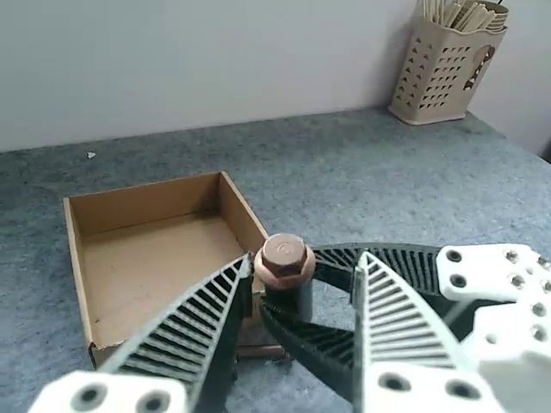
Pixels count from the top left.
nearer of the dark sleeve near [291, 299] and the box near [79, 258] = The dark sleeve
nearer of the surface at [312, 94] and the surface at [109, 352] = The surface at [109, 352]
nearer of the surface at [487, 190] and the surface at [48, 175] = The surface at [48, 175]
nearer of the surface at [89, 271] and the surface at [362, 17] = The surface at [89, 271]
